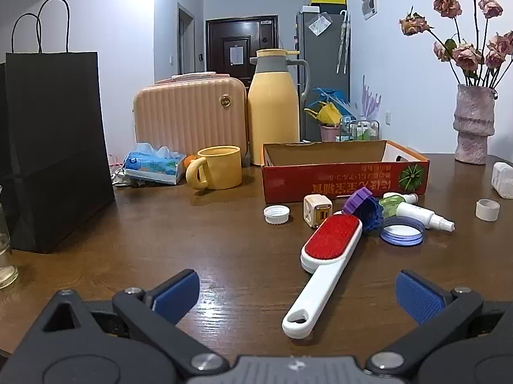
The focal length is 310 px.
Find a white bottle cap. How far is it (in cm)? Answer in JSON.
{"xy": [277, 215], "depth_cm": 48.3}
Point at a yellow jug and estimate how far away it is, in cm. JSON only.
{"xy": [275, 106], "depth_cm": 76.9}
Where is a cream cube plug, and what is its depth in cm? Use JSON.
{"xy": [317, 210], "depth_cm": 45.8}
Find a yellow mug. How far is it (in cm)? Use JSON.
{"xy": [216, 167], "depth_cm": 63.1}
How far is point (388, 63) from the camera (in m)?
2.066
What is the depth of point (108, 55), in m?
2.444
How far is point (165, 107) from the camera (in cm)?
72.8
